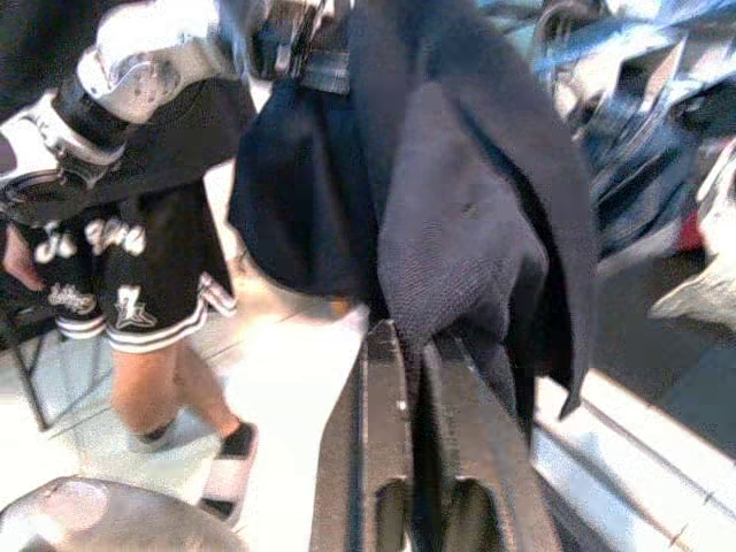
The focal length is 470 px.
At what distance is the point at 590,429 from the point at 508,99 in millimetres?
1043

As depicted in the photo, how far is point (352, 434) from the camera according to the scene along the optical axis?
69 millimetres

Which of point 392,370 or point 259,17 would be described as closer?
point 392,370

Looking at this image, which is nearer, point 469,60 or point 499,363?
point 499,363

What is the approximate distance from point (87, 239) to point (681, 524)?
3.753ft

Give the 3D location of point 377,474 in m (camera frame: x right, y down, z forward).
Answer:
(0.001, 0.027, 0.062)

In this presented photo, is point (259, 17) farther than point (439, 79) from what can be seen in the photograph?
Yes

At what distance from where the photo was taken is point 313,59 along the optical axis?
0.27 meters

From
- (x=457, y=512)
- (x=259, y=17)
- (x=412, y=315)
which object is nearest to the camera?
(x=457, y=512)

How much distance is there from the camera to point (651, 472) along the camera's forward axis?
0.94 meters

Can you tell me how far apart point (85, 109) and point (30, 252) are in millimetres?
482

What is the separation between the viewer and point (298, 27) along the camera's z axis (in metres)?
0.27

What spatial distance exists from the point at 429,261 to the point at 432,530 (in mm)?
50

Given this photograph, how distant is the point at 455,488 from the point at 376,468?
0.01 meters

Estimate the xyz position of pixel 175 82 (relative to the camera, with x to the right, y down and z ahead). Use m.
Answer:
(-0.134, -0.132, 0.324)

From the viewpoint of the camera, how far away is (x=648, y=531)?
85.7cm

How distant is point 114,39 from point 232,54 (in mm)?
82

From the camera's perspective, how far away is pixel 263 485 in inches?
42.43

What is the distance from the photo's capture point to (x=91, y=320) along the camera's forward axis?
747 millimetres

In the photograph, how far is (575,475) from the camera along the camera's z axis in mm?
938

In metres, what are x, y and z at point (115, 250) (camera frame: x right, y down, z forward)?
(-0.370, -0.031, 0.679)

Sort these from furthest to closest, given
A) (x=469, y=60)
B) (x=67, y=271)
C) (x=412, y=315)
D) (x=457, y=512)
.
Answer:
(x=67, y=271) → (x=469, y=60) → (x=412, y=315) → (x=457, y=512)

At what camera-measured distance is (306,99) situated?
27.2cm
